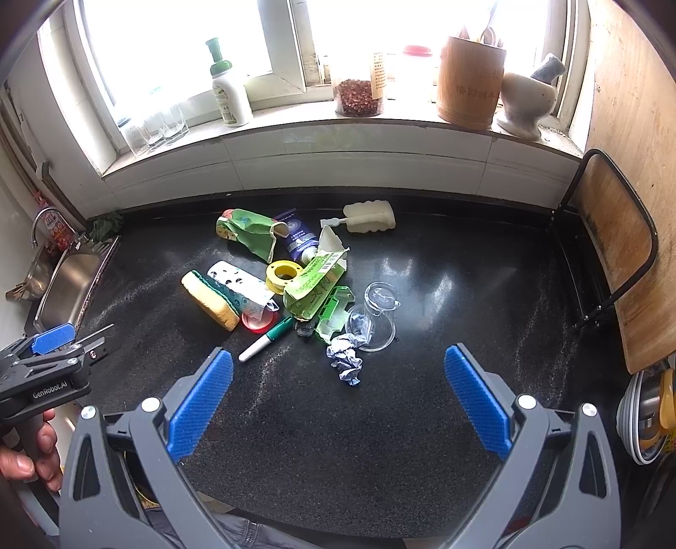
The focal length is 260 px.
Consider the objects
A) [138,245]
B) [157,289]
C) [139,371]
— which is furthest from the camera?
[138,245]

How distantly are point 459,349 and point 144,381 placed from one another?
1.529 ft

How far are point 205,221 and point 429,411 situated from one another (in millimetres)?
549

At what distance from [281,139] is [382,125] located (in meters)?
0.164

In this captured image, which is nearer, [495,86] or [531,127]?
[495,86]

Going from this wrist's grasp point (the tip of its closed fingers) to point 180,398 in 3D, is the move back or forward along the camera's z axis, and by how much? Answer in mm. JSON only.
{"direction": "back", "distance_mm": 58}

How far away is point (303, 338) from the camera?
0.347 meters

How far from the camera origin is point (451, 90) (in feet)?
0.874

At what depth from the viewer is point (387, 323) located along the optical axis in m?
0.346

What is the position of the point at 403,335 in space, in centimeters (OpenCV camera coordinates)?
(8.5, 7.9, 33.3)

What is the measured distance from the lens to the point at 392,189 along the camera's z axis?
429 mm

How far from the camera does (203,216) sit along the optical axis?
0.519 metres

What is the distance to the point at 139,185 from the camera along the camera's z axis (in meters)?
0.471

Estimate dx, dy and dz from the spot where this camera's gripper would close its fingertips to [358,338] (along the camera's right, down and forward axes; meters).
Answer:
(0.021, 0.040, 0.184)

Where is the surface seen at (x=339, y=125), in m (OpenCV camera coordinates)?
(-0.001, -0.227, 0.343)

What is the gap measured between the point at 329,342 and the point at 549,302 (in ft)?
1.194

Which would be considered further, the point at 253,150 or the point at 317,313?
the point at 253,150

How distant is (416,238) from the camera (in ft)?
1.372

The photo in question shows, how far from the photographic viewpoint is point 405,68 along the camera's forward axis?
0.315m

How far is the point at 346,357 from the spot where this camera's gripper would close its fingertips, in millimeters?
175

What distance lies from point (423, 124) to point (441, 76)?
84mm

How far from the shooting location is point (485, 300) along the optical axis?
345 mm

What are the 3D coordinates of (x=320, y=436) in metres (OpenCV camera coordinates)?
(-0.024, 0.196, 0.273)

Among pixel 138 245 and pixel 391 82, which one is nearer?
pixel 391 82

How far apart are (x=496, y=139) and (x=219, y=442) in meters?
0.597

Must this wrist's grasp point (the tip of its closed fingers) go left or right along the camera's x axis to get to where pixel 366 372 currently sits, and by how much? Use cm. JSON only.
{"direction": "right", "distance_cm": 3.3}

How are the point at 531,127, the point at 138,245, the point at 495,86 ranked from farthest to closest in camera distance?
the point at 138,245 > the point at 531,127 > the point at 495,86
